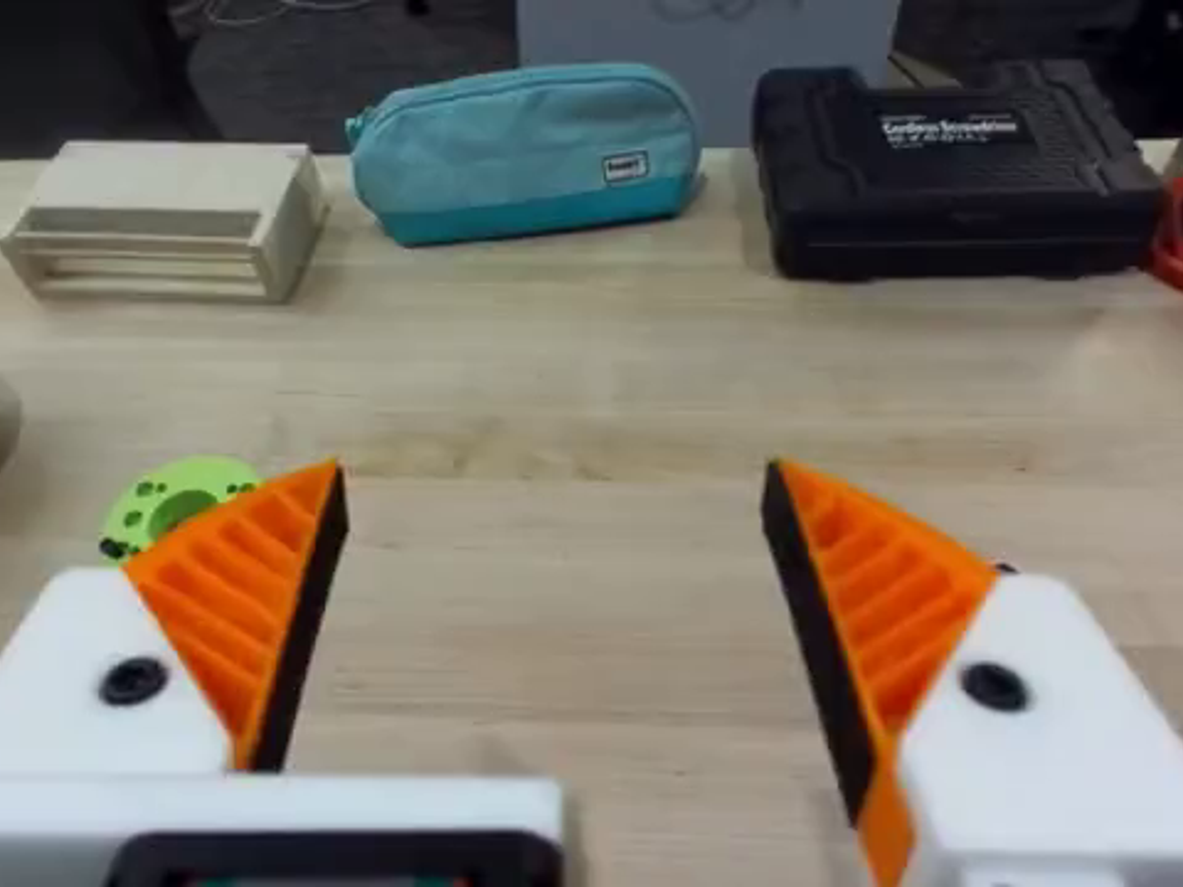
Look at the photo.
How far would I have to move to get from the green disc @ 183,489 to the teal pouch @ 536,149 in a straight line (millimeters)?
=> approx. 311 millimeters
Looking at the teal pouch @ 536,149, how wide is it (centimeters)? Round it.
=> approx. 11 centimeters
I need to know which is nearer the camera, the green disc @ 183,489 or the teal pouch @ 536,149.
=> the green disc
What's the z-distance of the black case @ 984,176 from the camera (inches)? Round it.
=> approx. 22 inches
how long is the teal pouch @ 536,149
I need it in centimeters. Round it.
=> approx. 23 centimeters
